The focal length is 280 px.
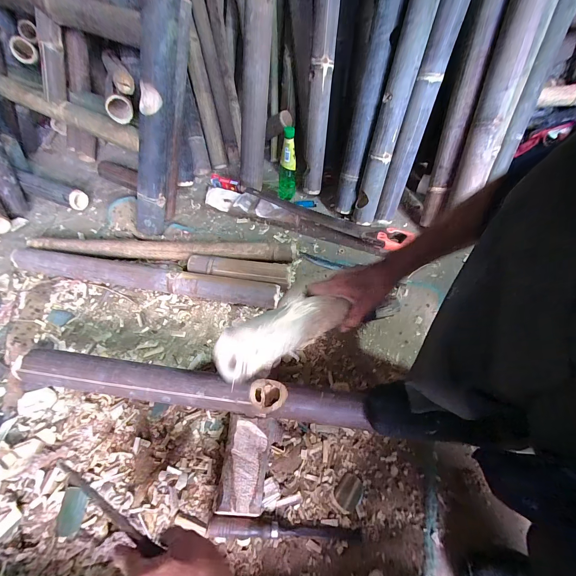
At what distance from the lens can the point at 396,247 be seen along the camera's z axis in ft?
2.535

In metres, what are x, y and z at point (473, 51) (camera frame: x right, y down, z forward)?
(0.419, -0.534, 0.657)

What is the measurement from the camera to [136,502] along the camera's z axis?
435mm

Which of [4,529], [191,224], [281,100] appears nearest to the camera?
[4,529]

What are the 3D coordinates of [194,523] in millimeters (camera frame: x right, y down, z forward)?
(-148, 373, 435)

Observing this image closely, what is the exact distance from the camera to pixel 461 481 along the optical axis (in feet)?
1.619

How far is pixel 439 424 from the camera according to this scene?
415mm

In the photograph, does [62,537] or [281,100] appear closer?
[62,537]

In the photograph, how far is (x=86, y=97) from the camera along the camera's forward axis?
79.5cm

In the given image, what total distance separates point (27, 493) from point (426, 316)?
0.830m

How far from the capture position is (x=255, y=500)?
0.416 m

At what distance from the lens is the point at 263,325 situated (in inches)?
14.35

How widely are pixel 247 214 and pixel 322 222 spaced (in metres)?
0.233

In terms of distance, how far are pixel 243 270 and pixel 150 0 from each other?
1.764 ft

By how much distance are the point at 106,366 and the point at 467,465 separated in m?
0.664

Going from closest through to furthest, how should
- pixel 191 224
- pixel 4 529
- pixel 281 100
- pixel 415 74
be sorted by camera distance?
pixel 4 529 < pixel 415 74 < pixel 191 224 < pixel 281 100

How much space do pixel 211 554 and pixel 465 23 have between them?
104.9cm

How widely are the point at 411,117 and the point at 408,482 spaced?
81.0cm

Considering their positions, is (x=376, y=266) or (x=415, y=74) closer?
(x=376, y=266)

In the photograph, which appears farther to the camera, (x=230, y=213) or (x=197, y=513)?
(x=230, y=213)

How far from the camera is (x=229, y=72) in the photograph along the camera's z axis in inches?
40.16

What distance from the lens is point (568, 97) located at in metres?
0.972

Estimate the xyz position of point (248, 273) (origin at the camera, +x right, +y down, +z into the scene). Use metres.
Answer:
(-0.095, -0.034, 0.680)
